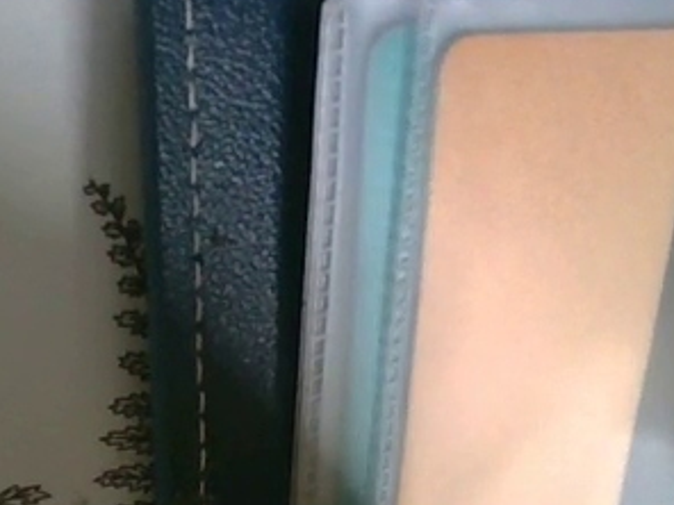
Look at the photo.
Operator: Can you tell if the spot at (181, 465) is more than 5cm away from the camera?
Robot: yes
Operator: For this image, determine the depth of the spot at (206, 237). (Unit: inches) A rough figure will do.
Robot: It's roughly 3in from the lens.
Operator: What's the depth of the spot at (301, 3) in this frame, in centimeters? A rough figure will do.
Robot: Maybe 7cm.
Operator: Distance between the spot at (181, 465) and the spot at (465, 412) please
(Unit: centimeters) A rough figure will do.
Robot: 3cm or so.
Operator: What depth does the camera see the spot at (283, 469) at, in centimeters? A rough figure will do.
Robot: I'd estimate 9cm.
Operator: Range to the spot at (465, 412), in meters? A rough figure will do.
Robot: Somewhere near 0.09m.
